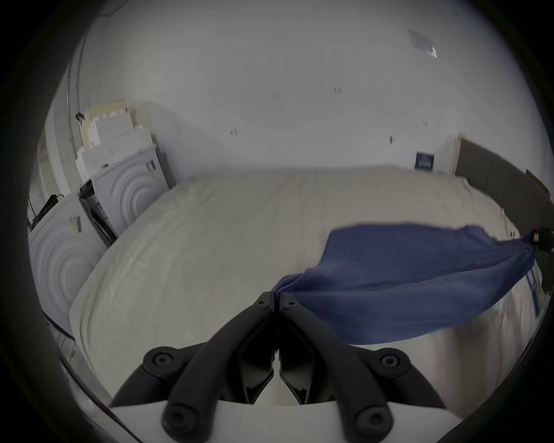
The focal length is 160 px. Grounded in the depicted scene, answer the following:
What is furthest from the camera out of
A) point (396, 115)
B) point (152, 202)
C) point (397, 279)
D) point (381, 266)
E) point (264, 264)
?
point (152, 202)

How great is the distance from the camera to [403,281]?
242 mm

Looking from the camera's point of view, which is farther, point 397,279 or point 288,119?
point 288,119

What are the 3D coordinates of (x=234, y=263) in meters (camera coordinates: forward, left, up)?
(0.373, 0.102, -0.100)

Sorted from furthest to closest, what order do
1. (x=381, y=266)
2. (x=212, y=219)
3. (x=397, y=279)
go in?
1. (x=212, y=219)
2. (x=381, y=266)
3. (x=397, y=279)

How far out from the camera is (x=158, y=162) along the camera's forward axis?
935mm

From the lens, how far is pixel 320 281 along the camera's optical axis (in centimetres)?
28.3

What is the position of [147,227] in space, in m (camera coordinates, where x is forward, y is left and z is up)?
(0.567, 0.565, -0.022)

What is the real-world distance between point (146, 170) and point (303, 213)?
106.4cm

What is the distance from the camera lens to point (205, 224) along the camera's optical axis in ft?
1.709

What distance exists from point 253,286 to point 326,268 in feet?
0.500

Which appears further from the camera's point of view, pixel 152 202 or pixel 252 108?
pixel 152 202

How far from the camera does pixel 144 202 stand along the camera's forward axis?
0.838m

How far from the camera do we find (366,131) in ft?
2.538

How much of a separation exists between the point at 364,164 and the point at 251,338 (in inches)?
42.62

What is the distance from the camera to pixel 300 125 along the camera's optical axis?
826 mm

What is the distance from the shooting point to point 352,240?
0.371 m

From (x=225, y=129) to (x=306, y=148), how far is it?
0.524 m

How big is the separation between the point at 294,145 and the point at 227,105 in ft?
1.606

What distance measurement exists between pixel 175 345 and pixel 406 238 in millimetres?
576

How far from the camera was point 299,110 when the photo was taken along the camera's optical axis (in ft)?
2.541

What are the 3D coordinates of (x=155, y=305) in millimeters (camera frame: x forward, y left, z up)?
(283, 290, -198)

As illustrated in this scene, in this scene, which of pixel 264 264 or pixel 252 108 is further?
pixel 252 108
